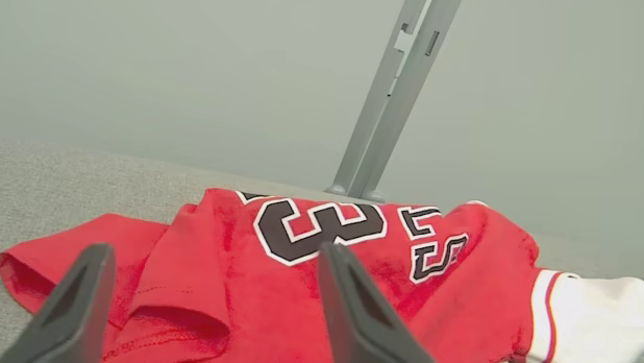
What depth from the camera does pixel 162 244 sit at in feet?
0.867

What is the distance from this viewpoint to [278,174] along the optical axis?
0.823m

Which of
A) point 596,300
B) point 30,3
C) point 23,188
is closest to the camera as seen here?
point 23,188

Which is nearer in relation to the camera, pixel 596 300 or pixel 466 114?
pixel 596 300

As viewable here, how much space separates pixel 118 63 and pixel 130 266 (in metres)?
0.509

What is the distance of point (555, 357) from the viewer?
1.072 ft

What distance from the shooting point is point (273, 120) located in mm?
784

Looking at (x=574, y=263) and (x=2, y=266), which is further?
(x=574, y=263)

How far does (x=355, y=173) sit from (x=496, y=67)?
251mm

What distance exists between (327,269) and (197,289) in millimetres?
146

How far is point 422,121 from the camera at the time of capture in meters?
0.856

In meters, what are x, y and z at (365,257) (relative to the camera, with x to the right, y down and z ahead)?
(0.024, 0.044, 0.310)

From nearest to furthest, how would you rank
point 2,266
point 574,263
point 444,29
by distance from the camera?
point 2,266, point 574,263, point 444,29

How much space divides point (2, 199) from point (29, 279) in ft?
0.308

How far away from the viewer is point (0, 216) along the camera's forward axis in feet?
0.942

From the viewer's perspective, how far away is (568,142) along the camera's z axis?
933mm

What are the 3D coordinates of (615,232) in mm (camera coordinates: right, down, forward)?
(518, 95, 1045)

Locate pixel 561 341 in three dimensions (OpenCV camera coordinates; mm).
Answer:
(141, 97, 337)

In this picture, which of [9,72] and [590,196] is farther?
[590,196]

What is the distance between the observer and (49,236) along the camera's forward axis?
262 millimetres

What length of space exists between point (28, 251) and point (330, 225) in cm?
17.3

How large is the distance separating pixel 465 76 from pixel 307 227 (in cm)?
59.6

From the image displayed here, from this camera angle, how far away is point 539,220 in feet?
3.244
